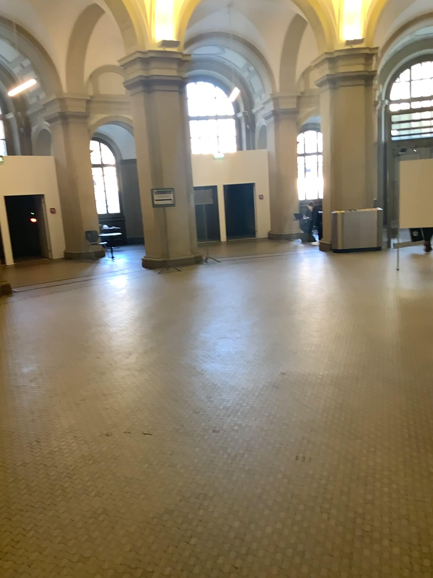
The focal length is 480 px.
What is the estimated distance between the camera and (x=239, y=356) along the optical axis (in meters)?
4.59

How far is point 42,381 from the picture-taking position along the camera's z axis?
4.22 meters

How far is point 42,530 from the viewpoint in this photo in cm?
230

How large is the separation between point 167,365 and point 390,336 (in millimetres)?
2247

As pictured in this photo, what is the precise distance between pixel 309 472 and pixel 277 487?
0.75 feet

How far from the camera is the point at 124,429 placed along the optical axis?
3.26 metres

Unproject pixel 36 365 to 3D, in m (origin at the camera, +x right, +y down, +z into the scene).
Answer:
(-1.73, 0.80, 4.62)

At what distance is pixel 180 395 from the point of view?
12.4ft

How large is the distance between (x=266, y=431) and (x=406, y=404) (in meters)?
1.04

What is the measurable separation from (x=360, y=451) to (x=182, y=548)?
4.02ft

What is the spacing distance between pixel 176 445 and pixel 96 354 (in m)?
2.12

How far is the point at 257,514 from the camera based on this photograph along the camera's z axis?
2.32m

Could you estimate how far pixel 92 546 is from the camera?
7.13 feet

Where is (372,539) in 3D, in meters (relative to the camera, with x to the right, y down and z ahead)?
(0.69, 1.13, 2.11)

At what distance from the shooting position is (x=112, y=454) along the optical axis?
116 inches

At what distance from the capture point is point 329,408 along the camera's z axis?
11.1ft

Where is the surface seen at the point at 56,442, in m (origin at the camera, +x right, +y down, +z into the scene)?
(-1.04, 1.05, 3.13)
